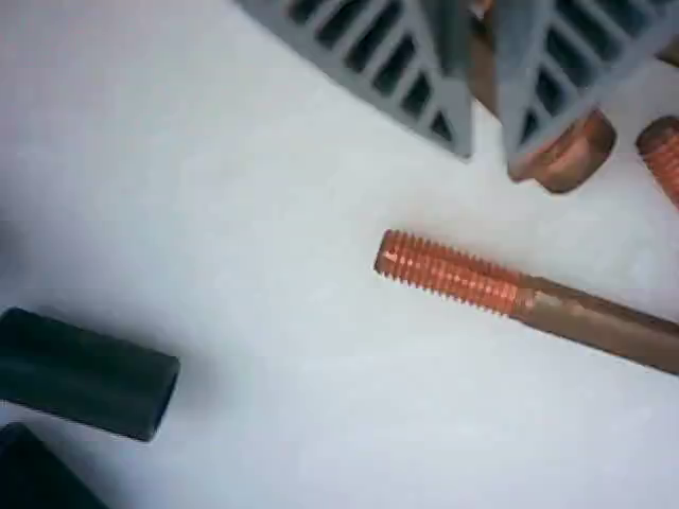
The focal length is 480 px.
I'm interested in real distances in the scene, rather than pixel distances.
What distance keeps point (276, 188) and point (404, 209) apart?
0.051 meters

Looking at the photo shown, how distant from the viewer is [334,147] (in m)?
0.190

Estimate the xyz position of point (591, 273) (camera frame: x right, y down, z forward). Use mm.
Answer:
(103, 10, 190)

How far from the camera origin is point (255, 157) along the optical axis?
190 millimetres

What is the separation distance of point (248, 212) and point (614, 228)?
14.5 centimetres

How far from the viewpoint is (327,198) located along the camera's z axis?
19.0 centimetres

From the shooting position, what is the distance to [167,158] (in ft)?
0.629

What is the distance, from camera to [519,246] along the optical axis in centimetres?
19.0

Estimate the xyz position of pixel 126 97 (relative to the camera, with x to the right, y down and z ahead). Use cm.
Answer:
(-7.9, -6.0, 19.1)

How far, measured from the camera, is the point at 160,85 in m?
0.191

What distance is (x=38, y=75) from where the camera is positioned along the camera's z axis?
19.2 centimetres

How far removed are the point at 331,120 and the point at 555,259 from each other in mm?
103

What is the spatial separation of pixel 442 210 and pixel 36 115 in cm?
16.6

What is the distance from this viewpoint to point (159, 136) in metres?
0.191
